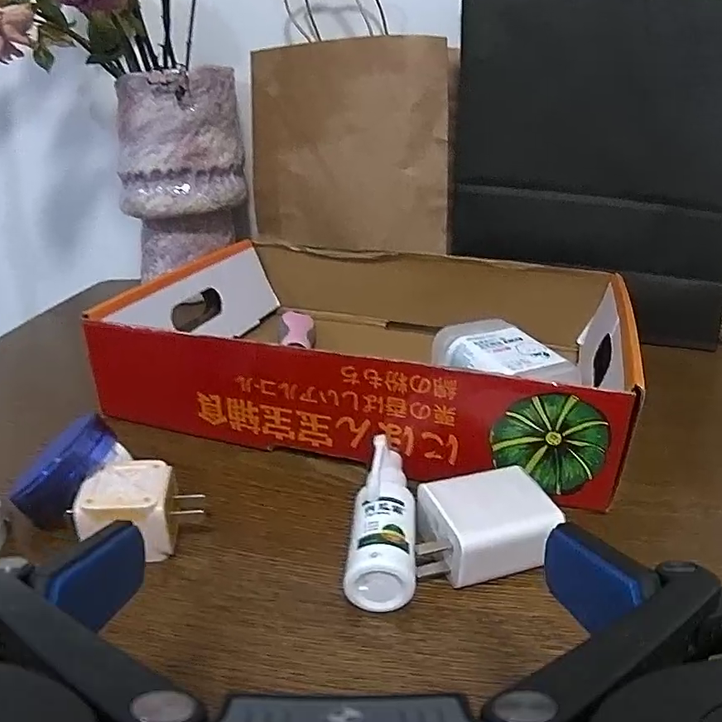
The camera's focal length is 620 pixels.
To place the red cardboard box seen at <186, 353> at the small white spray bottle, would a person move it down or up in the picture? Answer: Down.
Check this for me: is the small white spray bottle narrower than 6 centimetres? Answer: Yes.
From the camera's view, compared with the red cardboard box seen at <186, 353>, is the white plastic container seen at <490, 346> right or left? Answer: Right.
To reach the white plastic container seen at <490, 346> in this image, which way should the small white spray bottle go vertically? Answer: Up.
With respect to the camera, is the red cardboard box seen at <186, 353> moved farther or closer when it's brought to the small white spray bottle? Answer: Closer.
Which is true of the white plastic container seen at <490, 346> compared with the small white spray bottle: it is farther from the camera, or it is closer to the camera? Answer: Farther.
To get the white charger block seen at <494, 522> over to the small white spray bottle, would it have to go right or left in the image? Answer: Left.
